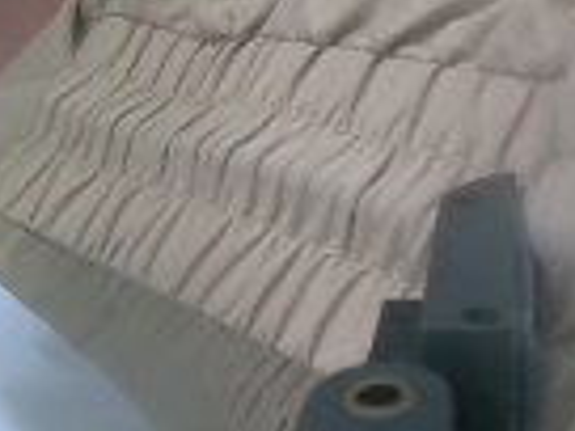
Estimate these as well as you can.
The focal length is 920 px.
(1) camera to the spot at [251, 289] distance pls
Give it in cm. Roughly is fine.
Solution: ~17 centimetres
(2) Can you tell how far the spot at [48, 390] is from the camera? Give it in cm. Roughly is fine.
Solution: ~28 centimetres
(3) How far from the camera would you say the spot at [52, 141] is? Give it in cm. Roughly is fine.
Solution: ~24 centimetres
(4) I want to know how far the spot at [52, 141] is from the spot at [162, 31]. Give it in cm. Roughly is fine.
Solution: ~4 centimetres
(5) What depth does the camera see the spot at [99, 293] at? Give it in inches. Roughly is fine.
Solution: ~8 inches
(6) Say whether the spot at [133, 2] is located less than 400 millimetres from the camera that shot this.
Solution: yes
